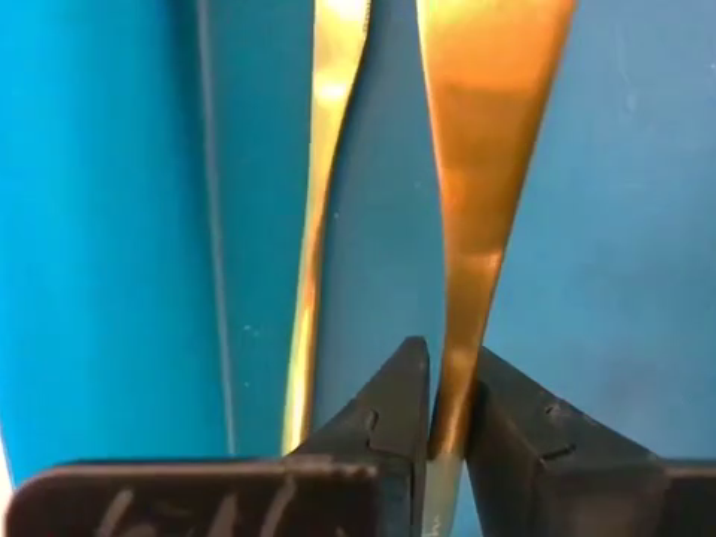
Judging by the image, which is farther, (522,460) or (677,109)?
(677,109)

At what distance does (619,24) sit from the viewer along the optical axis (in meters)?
0.10

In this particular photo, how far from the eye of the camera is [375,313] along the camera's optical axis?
0.14m

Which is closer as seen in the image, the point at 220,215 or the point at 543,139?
the point at 543,139

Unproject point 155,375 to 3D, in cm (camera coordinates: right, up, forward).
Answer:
(-5.4, -2.9, 13.4)

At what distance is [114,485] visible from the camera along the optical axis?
0.04 m

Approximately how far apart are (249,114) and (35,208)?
57mm

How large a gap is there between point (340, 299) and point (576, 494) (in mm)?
100

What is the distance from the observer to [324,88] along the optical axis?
0.13 meters

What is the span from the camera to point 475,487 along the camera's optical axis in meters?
0.08

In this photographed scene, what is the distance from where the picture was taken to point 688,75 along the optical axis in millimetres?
101

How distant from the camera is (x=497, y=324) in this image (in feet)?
0.42

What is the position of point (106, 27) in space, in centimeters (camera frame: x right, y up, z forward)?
(-5.3, 5.1, 10.8)

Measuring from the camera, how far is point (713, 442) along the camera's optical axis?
12.0 cm

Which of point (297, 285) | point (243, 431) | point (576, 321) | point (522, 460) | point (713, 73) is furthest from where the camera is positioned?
point (243, 431)

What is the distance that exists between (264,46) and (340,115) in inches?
1.06

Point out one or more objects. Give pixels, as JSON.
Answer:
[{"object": "golden utensil", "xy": [484, 166]}]

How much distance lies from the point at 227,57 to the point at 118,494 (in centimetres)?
12.1
